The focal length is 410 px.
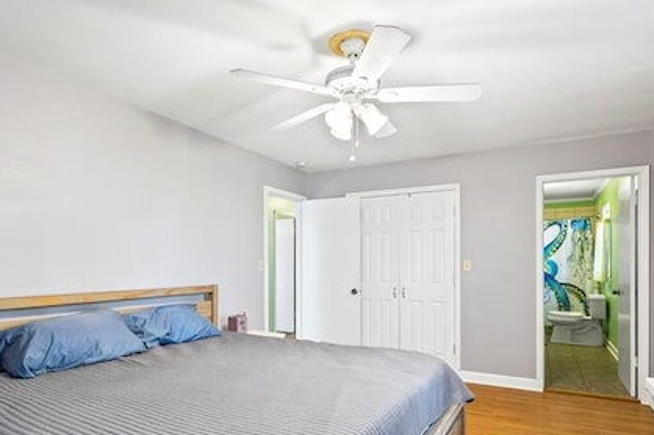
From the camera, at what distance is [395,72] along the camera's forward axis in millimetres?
2608

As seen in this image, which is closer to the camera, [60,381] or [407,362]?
[60,381]

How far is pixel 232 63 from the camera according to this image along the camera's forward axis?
8.05 ft

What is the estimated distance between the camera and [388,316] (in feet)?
15.2

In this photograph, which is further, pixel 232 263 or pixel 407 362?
pixel 232 263

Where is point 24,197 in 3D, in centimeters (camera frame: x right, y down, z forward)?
(-176, -10, 236)

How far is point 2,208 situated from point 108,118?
3.11 feet

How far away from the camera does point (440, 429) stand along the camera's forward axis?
2064 millimetres

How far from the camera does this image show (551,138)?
13.1 feet

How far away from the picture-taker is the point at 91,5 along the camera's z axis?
1937 mm

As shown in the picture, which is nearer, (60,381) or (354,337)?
(60,381)

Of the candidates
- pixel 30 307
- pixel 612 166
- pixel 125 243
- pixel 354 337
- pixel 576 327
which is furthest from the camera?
pixel 576 327

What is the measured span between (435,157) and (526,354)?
7.24ft

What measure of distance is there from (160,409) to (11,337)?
1116 mm

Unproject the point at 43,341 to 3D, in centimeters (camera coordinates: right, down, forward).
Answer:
(-146, 64, 202)

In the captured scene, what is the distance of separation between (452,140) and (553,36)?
180cm

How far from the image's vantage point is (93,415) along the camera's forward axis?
1.45 meters

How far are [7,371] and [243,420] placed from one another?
55.3 inches

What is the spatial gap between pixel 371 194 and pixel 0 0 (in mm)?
3630

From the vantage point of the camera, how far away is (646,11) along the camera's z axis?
2.03 meters

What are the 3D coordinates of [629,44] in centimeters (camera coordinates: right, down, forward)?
(160, -90, 233)

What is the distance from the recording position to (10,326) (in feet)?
7.13

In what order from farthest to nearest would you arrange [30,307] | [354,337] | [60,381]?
[354,337] > [30,307] > [60,381]
